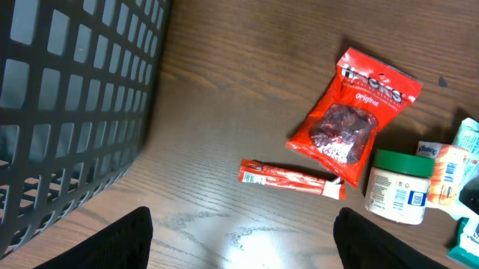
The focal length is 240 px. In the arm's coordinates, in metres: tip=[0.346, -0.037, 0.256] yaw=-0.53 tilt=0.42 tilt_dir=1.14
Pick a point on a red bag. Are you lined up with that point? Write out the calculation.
Red bag: pixel (373, 90)
Where the gripper would land: (248, 151)
Offset right in the picture ~ 0.161 m
Offset up in the picture ~ 0.086 m
Picture right, in the arm's axes = (cos(yaw), sin(yaw)) = (cos(-0.53), sin(-0.53)) = (0.863, -0.506)
Picture up, in the arm's axes = (-sin(yaw), cos(yaw)) = (0.506, 0.863)
Move = offset right * picture right + offset up * picture up = 0.161 * (0.863, -0.506) + 0.086 * (0.506, 0.863) = (0.182, -0.007) m
Goal = tip + move = (0.346, -0.037) + (0.182, -0.007) = (0.528, -0.044) m
Length of the move = sqrt(0.182**2 + (-0.007)**2) = 0.182 m
Lined up (within 0.02 m)? 0.182 >= 0.02, so no
